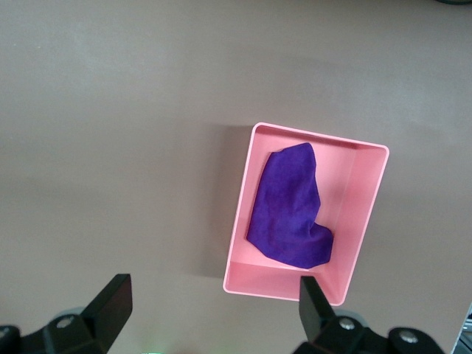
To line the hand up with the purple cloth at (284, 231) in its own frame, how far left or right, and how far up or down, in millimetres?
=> Right: 110 mm, then down: 99 mm.
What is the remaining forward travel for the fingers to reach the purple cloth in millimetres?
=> Approximately 414 mm.
